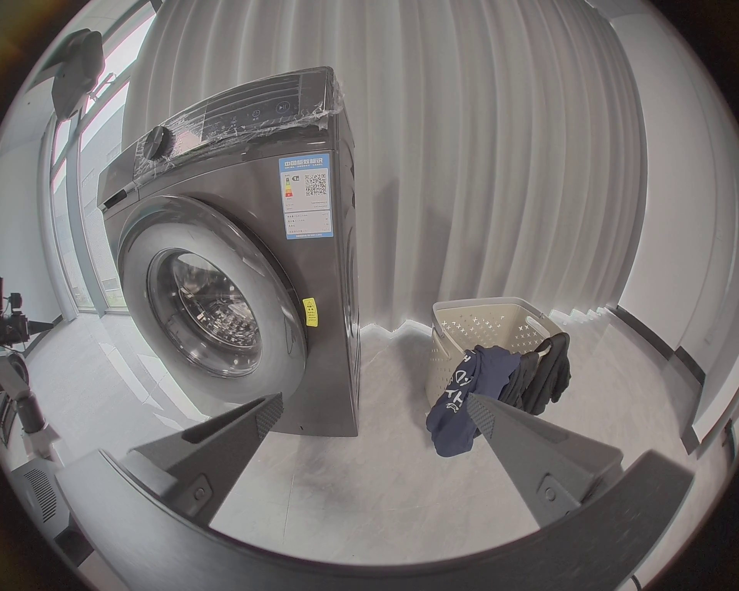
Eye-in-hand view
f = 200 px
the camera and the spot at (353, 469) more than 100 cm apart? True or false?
False.
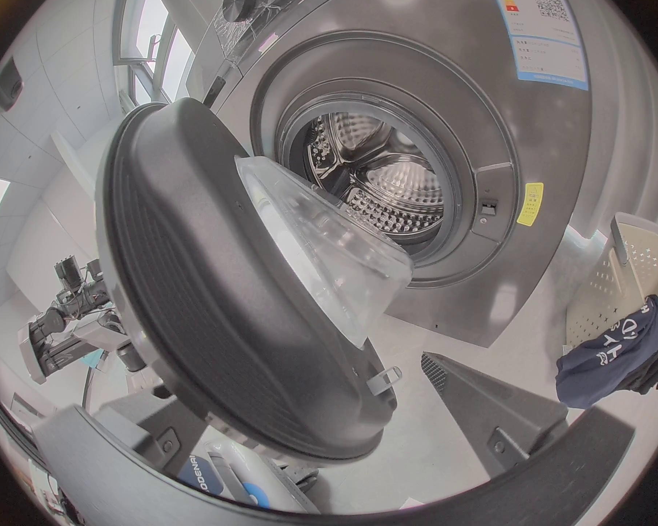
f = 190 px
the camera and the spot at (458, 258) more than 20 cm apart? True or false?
True.
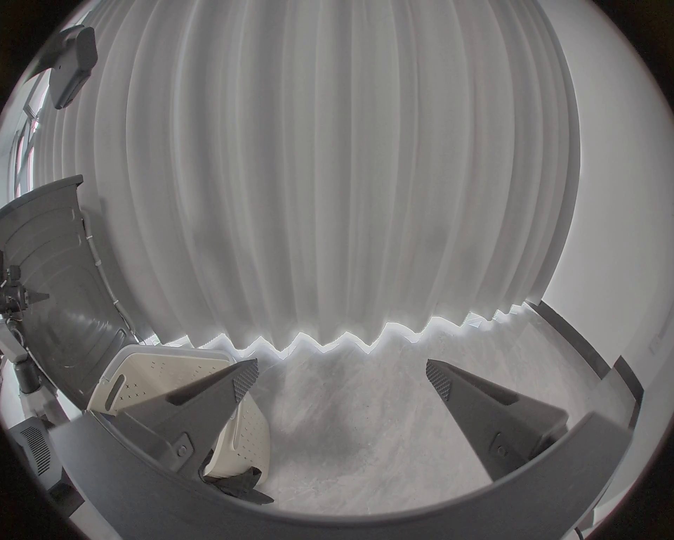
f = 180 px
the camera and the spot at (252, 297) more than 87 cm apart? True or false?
False.
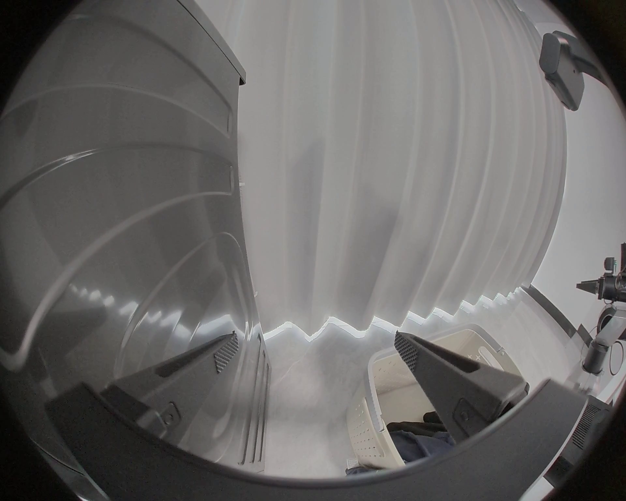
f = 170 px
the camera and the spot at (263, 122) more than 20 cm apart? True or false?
True.
